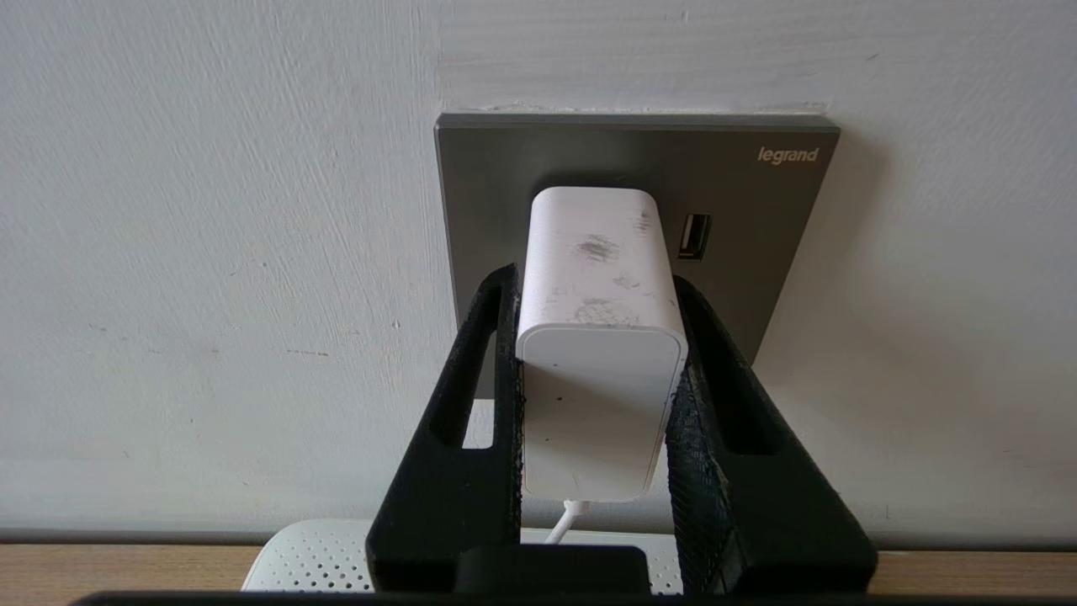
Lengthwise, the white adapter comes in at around seven centimetres.
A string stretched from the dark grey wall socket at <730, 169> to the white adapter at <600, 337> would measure five centimetres.
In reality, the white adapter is three centimetres wide.
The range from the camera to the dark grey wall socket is twelve centimetres.
